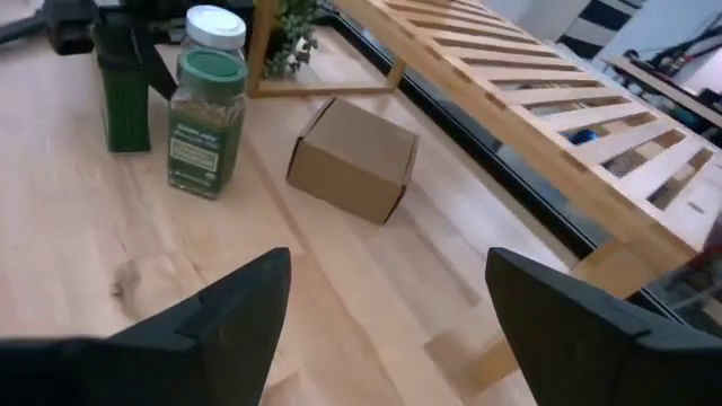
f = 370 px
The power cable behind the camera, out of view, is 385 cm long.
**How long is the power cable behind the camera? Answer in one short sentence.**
The power cable is 385 cm long.

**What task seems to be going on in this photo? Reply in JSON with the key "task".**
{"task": "handling spice jars on a table"}

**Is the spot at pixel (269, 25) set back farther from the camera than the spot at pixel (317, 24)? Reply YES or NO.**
NO

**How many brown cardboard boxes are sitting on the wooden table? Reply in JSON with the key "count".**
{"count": 1}

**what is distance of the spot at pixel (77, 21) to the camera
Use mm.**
304 mm or so.

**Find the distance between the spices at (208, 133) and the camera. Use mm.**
255 mm.

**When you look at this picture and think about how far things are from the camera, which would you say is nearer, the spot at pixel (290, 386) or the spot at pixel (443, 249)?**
That's the spot at pixel (290, 386).

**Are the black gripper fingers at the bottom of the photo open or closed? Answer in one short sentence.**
The gripper is open.

